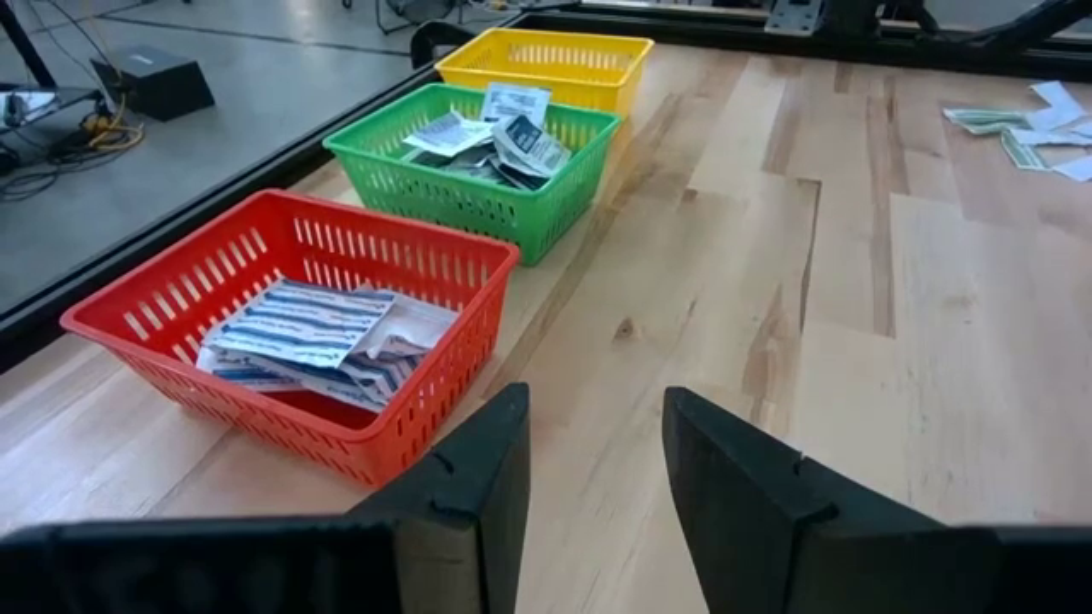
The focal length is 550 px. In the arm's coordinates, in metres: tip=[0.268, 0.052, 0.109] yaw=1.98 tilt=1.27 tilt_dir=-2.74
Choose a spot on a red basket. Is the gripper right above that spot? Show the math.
Red basket: at (292, 324)
Where the gripper would land: below the image
Gap right in the image ≈ -0.124 m
Gap up in the image ≈ 0.115 m
Image right, in the arm's axes = (cos(yaw), sin(yaw)) = (cos(1.98), sin(1.98)) = (-0.398, 0.917)
Image up, in the arm's axes = (-sin(yaw), cos(yaw)) = (-0.917, -0.398)
Move = gap right × image right + gap up × image up = -0.124 × (-0.398, 0.917) + 0.115 × (-0.917, -0.398) = (-0.056, -0.159) m
New position = tip + move = (0.268, 0.052) + (-0.056, -0.159) = (0.212, -0.107) m
Distance to move = √((-0.056)² + (-0.159)²) = 0.169 m
Lined up (within 0.02 m)? 0.169 ≥ 0.02, so no
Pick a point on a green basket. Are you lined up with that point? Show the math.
Green basket: at (480, 162)
Where the gripper would land: below the image
Gap right in the image ≈ -0.051 m
Gap up in the image ≈ 0.232 m
Image right, in the arm's axes = (cos(yaw), sin(yaw)) = (cos(1.98), sin(1.98)) = (-0.398, 0.917)
Image up, in the arm's axes = (-sin(yaw), cos(yaw)) = (-0.917, -0.398)
Move = gap right × image right + gap up × image up = -0.051 × (-0.398, 0.917) + 0.232 × (-0.917, -0.398) = (-0.192, -0.139) m
New position = tip + move = (0.268, 0.052) + (-0.192, -0.139) = (0.076, -0.087) m
Distance to move = √((-0.192)² + (-0.139)²) = 0.237 m
Lined up (within 0.02 m)? 0.237 ≥ 0.02, so no
